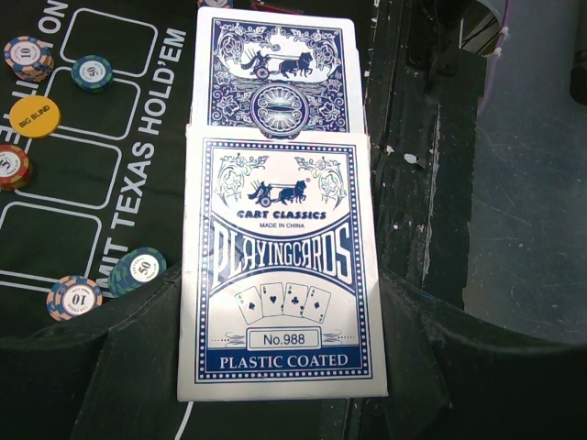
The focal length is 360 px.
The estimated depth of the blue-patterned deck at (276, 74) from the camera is 13.2 cm.
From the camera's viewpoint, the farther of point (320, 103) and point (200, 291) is point (320, 103).
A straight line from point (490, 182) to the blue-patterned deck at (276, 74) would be 41.9 cm long.
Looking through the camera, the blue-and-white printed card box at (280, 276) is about 11.1 cm away.
